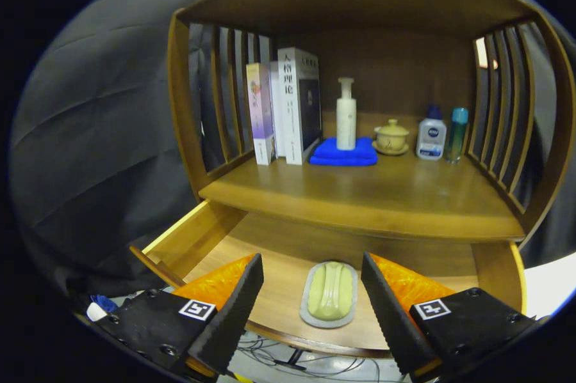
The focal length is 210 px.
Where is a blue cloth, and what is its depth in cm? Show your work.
Pixel: (327, 156)
Edges: (314, 151), (375, 151)
Span in the image = 375 - 314 = 61 px
Actual span ≈ 12.2 cm
Distance = focal length × actual span / span in the image = 210 × 12.2 / 61 = 42.0 cm
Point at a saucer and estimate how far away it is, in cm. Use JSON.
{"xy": [384, 151], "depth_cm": 45.0}
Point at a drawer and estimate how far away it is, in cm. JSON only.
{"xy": [222, 233], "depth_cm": 36.9}
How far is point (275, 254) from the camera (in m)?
0.334
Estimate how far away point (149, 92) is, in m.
0.594
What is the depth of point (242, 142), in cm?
44.0
